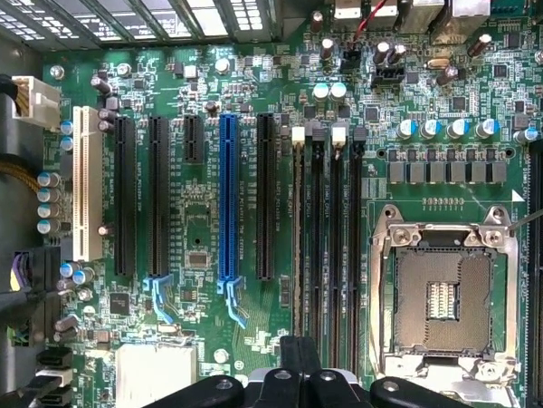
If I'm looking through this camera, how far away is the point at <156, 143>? about 7.8 inches
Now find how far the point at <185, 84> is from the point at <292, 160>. about 3.0 inches
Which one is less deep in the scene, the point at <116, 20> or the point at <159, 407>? the point at <159, 407>
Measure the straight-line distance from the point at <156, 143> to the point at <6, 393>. about 6.6 inches
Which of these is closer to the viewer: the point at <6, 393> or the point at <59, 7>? the point at <59, 7>
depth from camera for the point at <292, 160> about 7.8 inches
